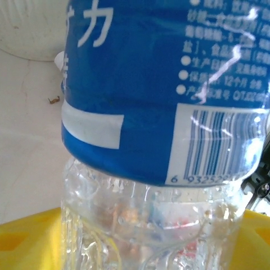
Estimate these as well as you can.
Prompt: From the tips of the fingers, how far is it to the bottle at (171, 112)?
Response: Roughly 2.1 inches.

